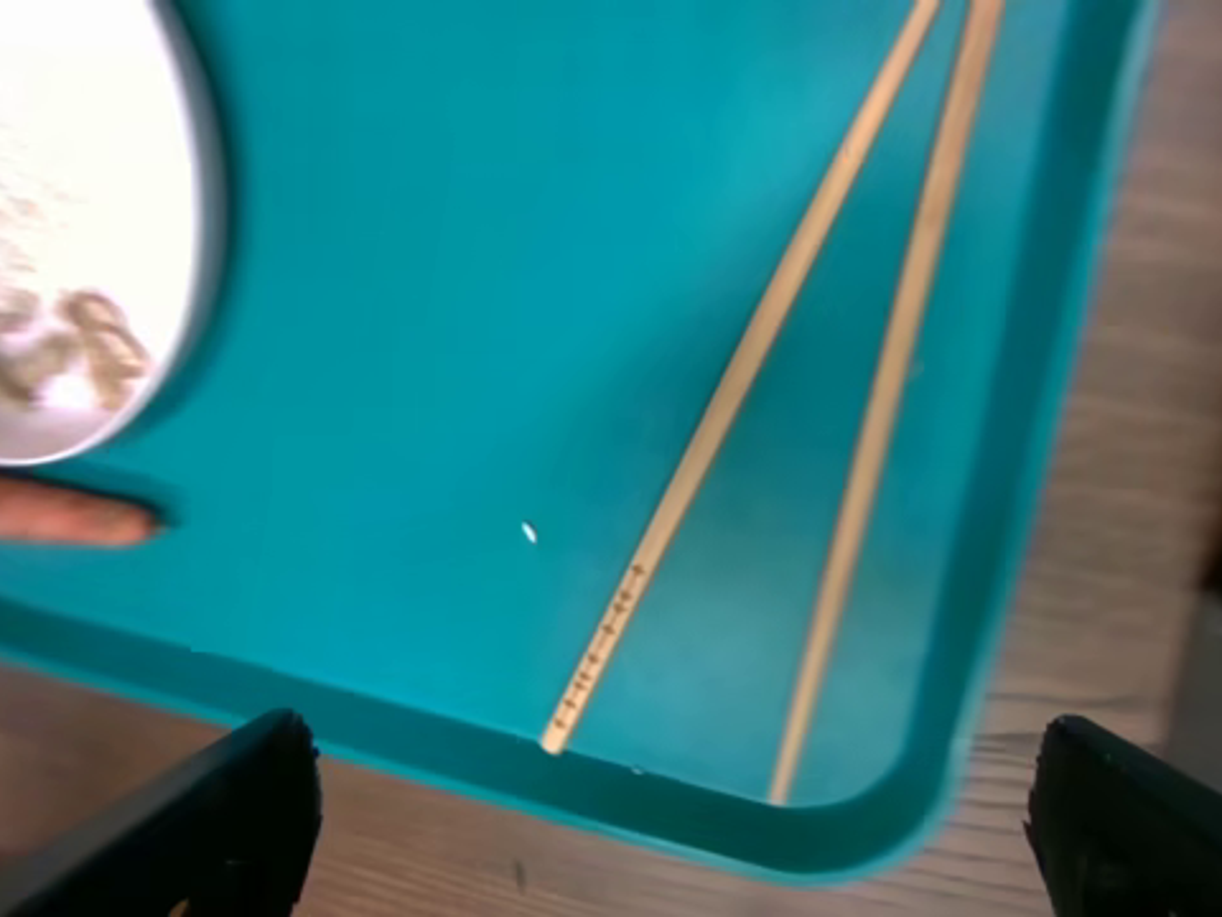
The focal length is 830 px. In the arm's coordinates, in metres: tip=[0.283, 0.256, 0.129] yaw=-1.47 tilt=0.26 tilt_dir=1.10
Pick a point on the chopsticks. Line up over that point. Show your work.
Chopsticks: pixel (752, 347)
Where the gripper would land: (786, 449)
Offset right in the image ≈ -0.009 m
Offset up in the image ≈ 0.026 m
Image right, in the arm's axes = (cos(yaw), sin(yaw)) = (cos(-1.47), sin(-1.47)) = (0.101, -0.995)
Image up, in the arm's axes = (-sin(yaw), cos(yaw)) = (0.995, 0.101)
Move = offset right × image right + offset up × image up = -0.009 × (0.101, -0.995) + 0.026 × (0.995, 0.101) = (0.025, 0.012) m
Goal = tip + move = (0.283, 0.256) + (0.025, 0.012) = (0.308, 0.268) m
Distance to move = √(0.025² + 0.012²) = 0.028 m
Lined up before moving (within 0.02 m)? 0.028 ≥ 0.02, so no
